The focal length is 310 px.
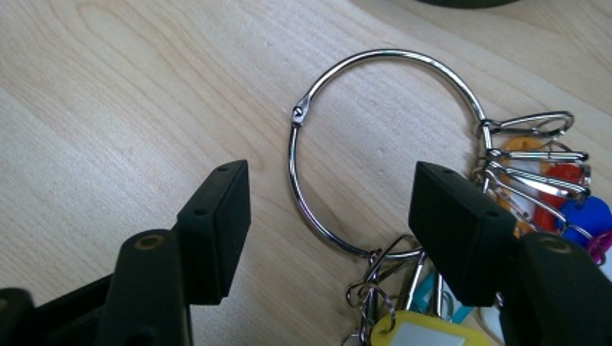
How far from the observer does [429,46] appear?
138mm

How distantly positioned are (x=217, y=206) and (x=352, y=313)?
0.085m

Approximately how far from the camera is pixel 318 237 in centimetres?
13.0

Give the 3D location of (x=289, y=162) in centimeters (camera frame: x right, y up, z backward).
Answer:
(-0.7, 0.4, -12.9)

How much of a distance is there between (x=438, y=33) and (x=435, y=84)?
2.3cm

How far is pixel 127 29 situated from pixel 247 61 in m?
0.052

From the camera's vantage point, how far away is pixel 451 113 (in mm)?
136

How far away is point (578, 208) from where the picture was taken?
124mm

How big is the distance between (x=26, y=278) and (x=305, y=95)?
13.3 cm

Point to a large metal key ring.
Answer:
(383, 154)

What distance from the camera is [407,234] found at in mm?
131

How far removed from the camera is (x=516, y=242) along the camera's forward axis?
6.8 cm

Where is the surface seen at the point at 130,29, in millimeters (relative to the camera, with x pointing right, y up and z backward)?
(-74, 61, -132)

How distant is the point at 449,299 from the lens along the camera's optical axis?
12.3 centimetres

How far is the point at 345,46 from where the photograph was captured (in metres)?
0.136
